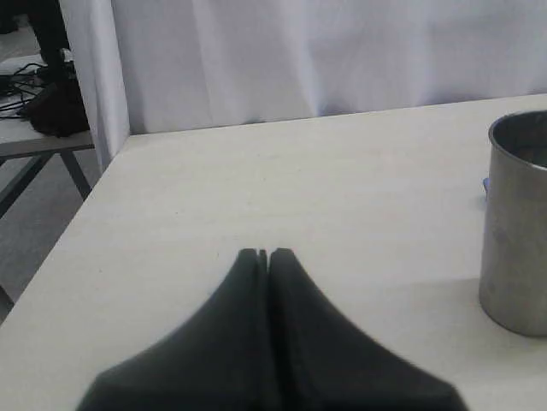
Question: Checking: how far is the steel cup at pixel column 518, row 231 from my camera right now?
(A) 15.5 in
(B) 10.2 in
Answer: B

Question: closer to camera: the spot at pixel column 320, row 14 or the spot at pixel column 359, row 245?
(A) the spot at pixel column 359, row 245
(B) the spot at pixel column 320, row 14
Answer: A

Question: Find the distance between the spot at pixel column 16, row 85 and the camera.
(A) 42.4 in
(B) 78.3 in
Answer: A

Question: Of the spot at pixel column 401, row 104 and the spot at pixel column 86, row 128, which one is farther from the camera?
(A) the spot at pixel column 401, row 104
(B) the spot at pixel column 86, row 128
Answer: B

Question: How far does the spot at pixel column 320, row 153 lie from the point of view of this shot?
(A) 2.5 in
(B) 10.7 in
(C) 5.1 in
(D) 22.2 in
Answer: D

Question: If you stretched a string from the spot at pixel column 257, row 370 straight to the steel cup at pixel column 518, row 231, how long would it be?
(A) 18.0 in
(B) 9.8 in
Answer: B

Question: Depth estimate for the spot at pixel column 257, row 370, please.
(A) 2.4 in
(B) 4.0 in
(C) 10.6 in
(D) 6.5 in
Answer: A

